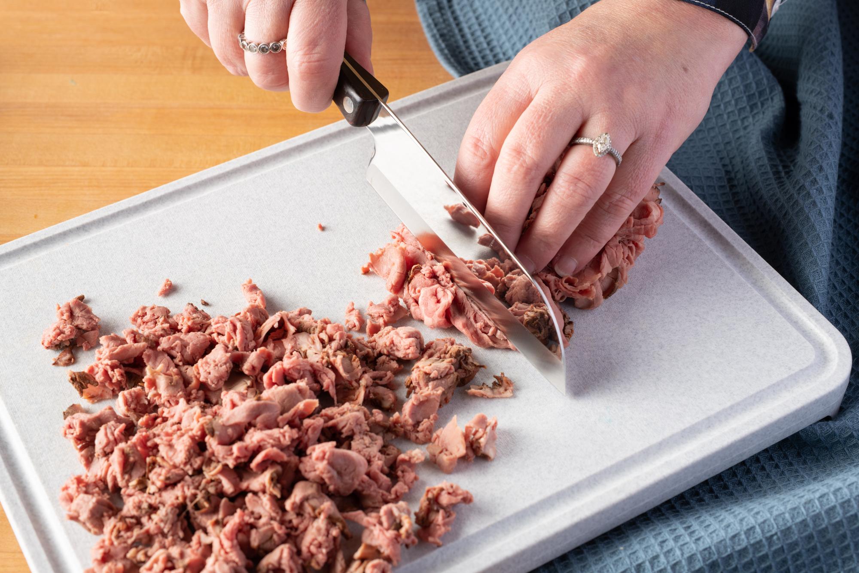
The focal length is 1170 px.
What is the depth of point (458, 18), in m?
0.599
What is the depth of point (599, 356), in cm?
44.6
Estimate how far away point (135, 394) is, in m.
0.422
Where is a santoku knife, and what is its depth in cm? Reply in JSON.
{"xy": [428, 212], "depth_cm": 44.4}
